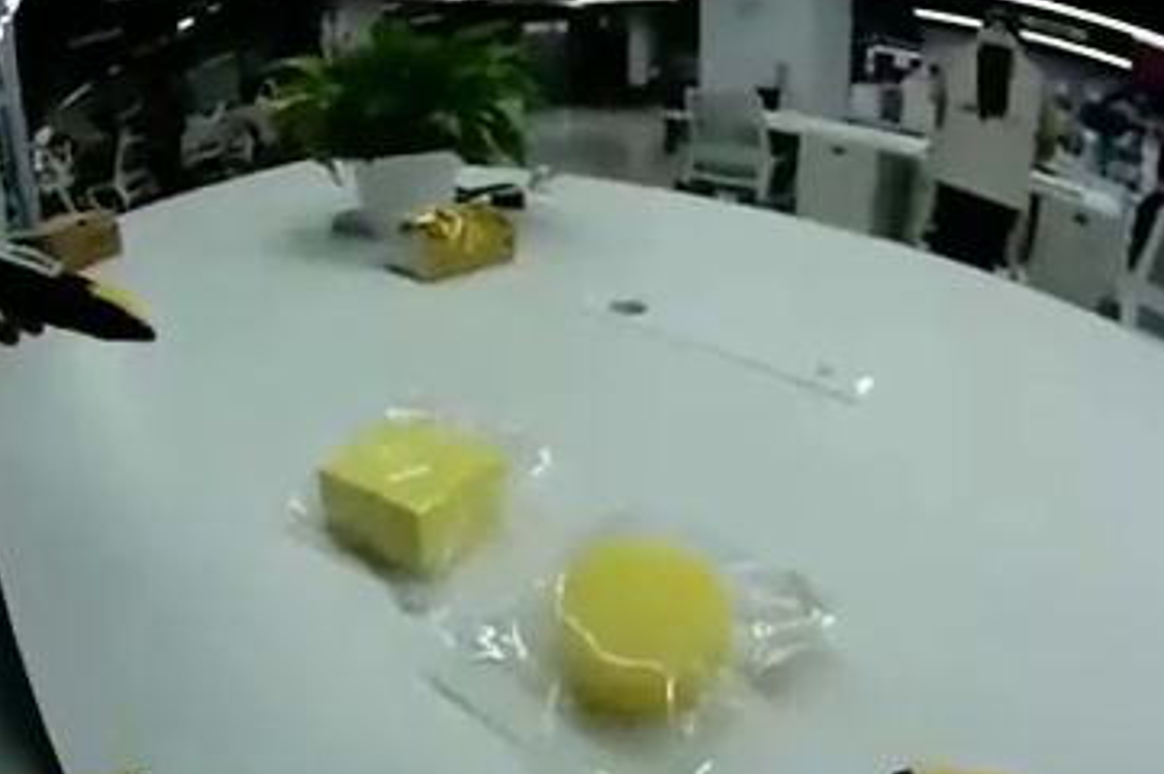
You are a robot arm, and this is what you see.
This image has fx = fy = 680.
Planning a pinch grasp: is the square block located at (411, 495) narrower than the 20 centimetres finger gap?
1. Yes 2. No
1. Yes
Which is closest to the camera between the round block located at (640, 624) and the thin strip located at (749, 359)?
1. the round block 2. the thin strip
1. the round block
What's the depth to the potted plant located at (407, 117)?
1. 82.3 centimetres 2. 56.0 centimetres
1. 82.3 centimetres
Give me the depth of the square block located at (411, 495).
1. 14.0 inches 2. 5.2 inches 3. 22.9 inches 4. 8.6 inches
1. 14.0 inches
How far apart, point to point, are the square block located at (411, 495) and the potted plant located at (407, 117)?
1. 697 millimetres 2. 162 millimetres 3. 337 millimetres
1. 697 millimetres
